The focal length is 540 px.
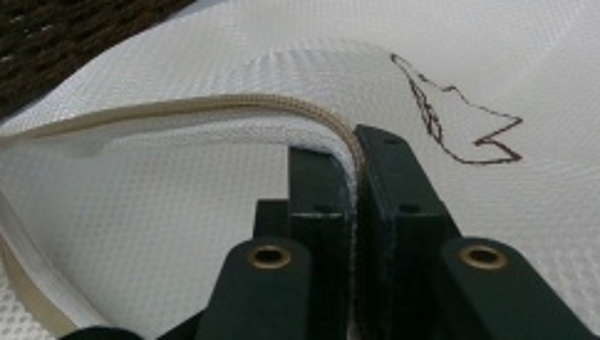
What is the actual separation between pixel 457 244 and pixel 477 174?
148 mm

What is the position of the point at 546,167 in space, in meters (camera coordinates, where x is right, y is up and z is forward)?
(0.098, 0.001, 0.214)

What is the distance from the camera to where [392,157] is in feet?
0.312

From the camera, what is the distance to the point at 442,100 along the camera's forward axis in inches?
9.70

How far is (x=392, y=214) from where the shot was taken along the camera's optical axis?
77 mm

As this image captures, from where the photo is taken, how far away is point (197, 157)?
22.9 centimetres

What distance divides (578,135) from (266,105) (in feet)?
0.514

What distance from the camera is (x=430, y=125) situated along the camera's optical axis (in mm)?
235

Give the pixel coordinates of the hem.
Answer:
(145,110)

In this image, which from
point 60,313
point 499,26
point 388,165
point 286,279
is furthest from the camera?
point 499,26

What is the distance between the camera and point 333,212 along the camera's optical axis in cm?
8.1

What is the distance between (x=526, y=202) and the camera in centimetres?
20.3

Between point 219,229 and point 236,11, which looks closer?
point 219,229

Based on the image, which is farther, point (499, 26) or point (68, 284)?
point (499, 26)

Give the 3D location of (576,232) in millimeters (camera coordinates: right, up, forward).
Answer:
(98, -22, 192)

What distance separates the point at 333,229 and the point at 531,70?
8.39 inches

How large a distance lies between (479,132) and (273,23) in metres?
0.135

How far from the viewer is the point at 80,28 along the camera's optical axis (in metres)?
0.283
